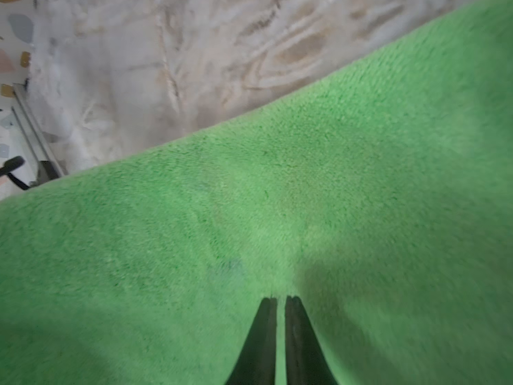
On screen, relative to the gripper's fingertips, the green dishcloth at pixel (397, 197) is higher.
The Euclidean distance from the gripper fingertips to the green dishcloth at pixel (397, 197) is 61 mm.
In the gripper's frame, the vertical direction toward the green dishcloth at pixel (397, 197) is up.
